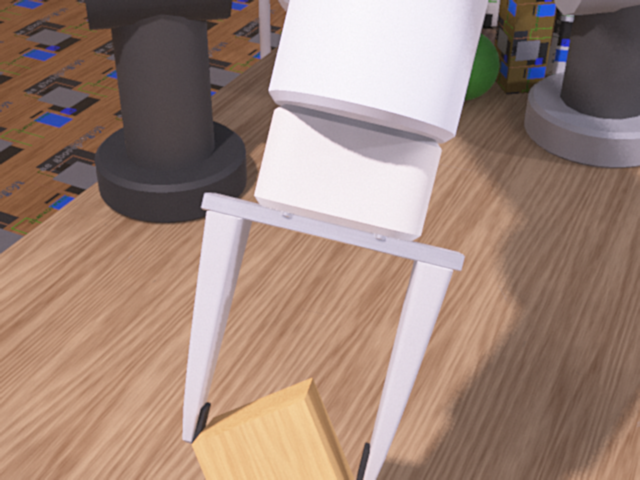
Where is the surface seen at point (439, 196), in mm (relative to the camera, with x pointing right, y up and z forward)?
(98, 36, 760)

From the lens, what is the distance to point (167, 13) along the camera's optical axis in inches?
25.56

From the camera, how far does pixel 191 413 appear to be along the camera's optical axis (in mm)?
334

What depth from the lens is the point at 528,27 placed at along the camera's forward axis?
0.88 m

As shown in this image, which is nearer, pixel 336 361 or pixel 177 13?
pixel 336 361

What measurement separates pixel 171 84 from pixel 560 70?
0.44 m

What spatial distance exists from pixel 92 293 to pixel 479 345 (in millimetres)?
270

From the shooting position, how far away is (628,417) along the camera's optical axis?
1.829 feet

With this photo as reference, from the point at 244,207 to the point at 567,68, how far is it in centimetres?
55.8

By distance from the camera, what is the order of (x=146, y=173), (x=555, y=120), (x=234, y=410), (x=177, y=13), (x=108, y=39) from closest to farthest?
(x=234, y=410), (x=177, y=13), (x=146, y=173), (x=555, y=120), (x=108, y=39)

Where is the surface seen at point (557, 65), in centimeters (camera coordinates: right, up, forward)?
(23.9, 17.6, 93.2)

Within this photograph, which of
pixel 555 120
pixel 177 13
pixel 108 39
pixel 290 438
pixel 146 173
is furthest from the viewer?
pixel 108 39

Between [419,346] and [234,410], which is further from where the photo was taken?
[234,410]

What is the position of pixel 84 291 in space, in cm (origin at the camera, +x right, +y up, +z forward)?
(-16.6, -3.6, 65.3)

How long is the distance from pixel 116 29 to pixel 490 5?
506 mm

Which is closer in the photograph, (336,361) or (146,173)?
(336,361)

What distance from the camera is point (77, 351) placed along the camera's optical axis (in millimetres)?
601

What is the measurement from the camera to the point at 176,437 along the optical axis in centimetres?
54.1

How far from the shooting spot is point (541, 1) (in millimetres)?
863

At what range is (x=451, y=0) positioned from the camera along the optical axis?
12.02 inches

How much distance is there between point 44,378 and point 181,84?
0.24 m

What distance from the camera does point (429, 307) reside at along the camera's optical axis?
319 mm

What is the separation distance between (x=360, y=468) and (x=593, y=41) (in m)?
0.54
